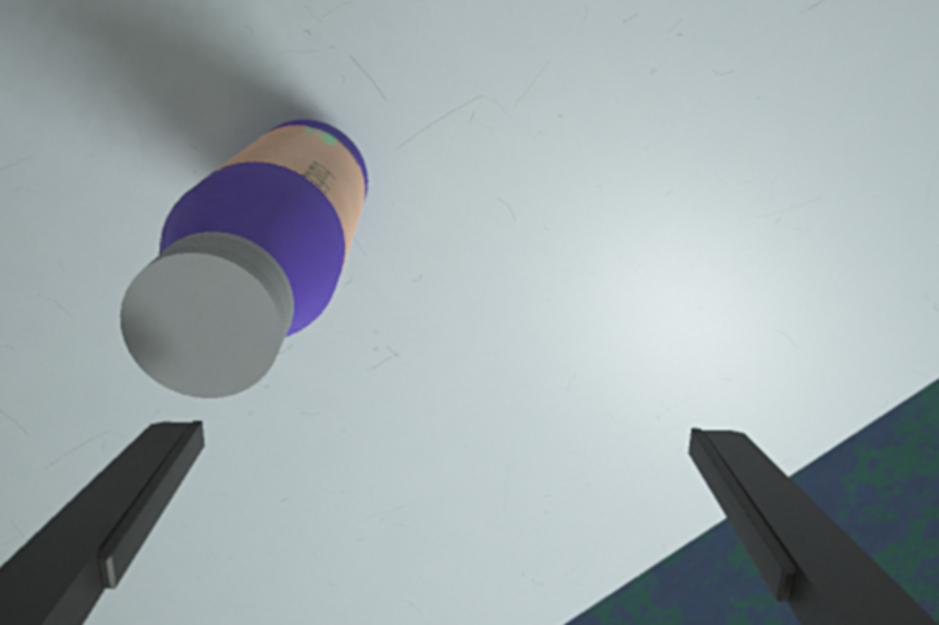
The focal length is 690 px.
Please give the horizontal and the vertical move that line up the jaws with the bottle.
Left: 3.7 cm, up: 2.7 cm
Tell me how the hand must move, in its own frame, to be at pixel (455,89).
Right: 0.3 cm, up: 5.2 cm, forward: 13.8 cm
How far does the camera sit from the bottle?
12.9 cm
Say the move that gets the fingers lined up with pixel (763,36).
Right: 10.6 cm, up: 7.0 cm
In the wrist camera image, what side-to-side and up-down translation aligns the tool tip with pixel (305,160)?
Left: 3.8 cm, up: 3.7 cm
